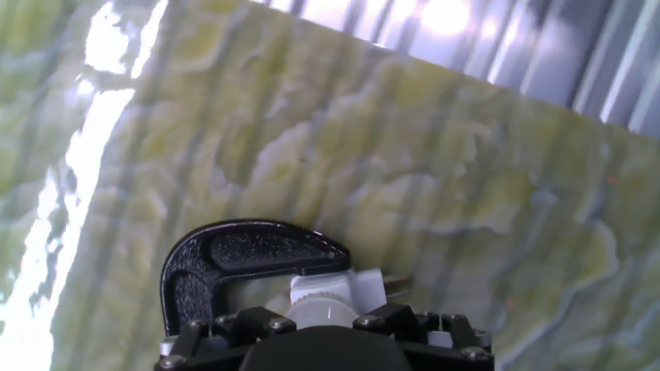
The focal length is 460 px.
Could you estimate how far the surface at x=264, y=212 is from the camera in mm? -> 330 millimeters.
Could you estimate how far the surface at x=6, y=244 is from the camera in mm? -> 346 millimeters.
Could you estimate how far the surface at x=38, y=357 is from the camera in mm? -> 351 millimeters.
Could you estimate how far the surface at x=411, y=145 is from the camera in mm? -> 319 millimeters.
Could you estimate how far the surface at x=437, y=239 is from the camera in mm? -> 323 millimeters.
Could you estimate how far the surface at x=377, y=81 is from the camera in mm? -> 318 millimeters.
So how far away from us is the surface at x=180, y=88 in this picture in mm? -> 328 millimeters.
